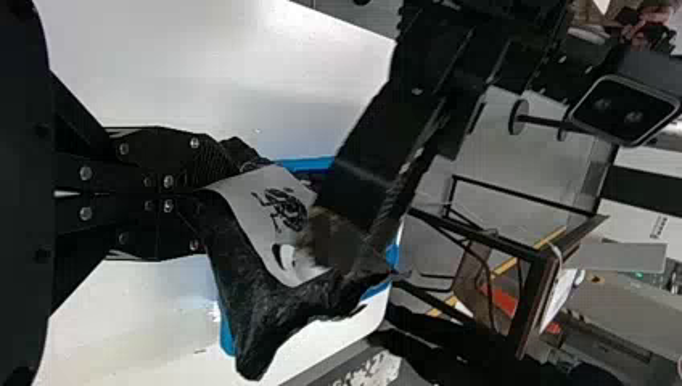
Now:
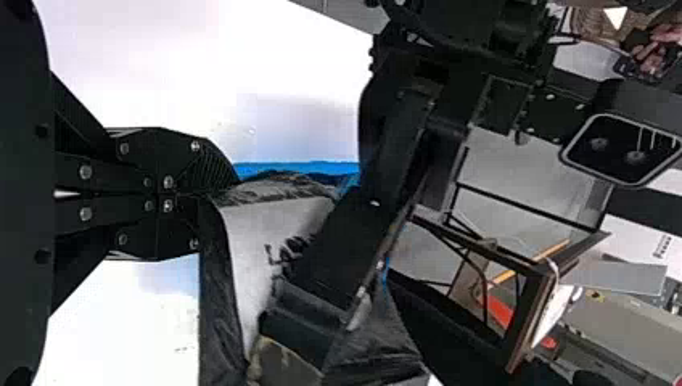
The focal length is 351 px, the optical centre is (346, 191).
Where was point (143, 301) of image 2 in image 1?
[161, 303]
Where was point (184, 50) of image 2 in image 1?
[189, 53]
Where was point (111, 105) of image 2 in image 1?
[121, 110]
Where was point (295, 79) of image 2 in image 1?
[297, 77]
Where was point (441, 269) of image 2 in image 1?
[443, 261]
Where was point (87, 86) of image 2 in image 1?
[97, 92]
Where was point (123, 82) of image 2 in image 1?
[131, 87]
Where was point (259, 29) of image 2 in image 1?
[260, 29]
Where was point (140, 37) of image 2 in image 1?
[146, 42]
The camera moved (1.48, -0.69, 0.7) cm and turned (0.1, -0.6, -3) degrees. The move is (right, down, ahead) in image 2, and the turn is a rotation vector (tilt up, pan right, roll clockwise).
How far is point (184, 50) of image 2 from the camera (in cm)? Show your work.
Same point in image 1: (189, 53)
Lens distortion: small
With the camera's turn undone = (189, 53) rotated by (-0.1, 0.6, 3) degrees = (201, 46)
Parallax in x = 201 - 184 = 17 px
Pixels from centre = 201 - 346 = -145 px
Depth = (focal length * move right - pixels from centre * move ahead) / parallax = (351 * 1.48 - (-145) * 0.7) / 17 = (519.48 - (-101.5)) / 17 = 620.98 / 17 = 36.5 cm
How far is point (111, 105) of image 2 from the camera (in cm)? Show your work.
Same point in image 1: (121, 110)
Lens distortion: small
With the camera's turn undone = (121, 110) rotated by (-0.1, 0.6, 3) degrees = (131, 100)
Parallax in x = 131 - 111 = 20 px
Pixels from centre = 131 - 346 = -215 px
Depth = (focal length * move right - pixels from centre * move ahead) / parallax = (351 * 1.48 - (-215) * 0.7) / 20 = (519.48 - (-150.5)) / 20 = 669.98 / 20 = 33.5 cm
